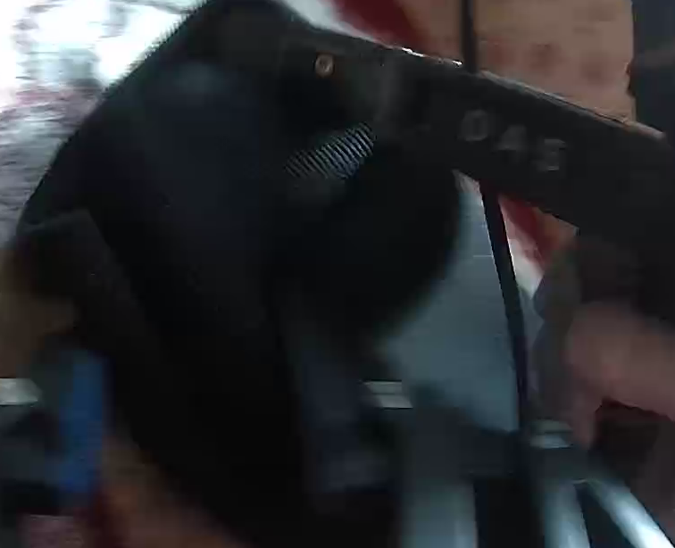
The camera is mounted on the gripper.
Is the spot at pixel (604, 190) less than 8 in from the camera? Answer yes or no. Yes
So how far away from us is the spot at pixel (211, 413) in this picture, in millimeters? Its depth is about 104 mm.
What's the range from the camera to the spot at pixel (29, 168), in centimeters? The depth is 12 cm.
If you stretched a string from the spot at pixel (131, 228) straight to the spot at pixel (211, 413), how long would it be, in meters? It's about 0.04 m.
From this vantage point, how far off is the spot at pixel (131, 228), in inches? About 4 in.
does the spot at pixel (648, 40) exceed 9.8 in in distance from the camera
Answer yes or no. No
